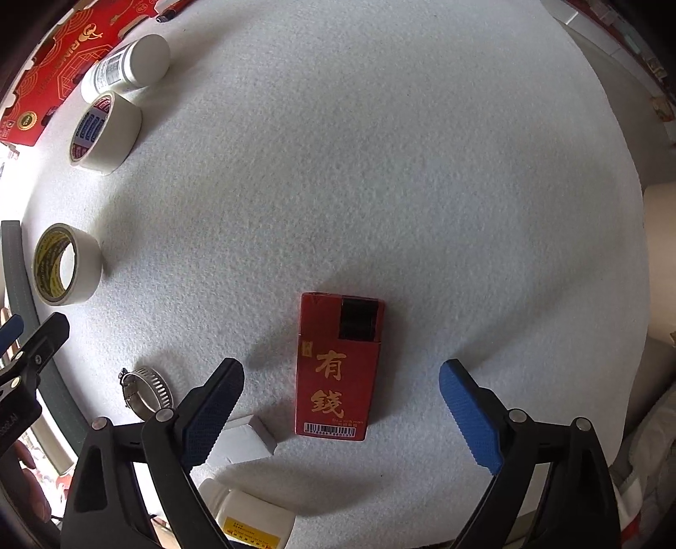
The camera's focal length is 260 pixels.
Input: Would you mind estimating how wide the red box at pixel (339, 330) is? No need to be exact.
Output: approx. 32mm
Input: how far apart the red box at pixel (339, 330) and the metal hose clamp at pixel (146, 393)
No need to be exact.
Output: approx. 131mm
